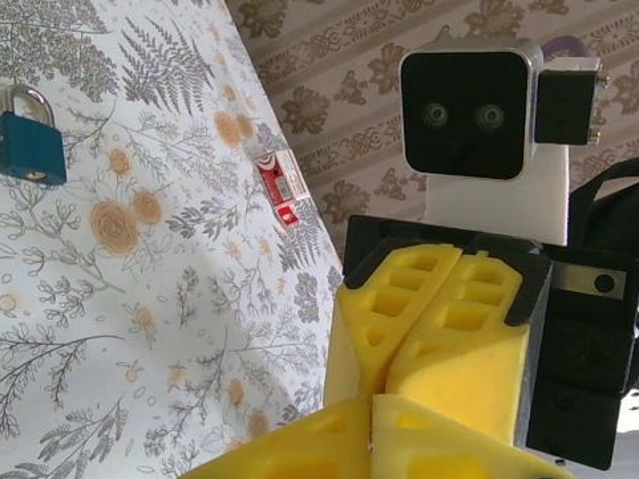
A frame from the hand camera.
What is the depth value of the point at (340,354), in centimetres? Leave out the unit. 12.3
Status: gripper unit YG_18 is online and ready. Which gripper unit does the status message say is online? YG_18
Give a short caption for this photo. Yellow gripper over a floral-patterned surface
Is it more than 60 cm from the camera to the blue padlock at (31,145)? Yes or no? no
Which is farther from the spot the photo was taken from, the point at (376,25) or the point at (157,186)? point at (376,25)
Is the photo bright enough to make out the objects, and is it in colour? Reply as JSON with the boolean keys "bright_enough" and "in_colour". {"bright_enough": true, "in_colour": true}
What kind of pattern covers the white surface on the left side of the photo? Leafy plants and orange flowers
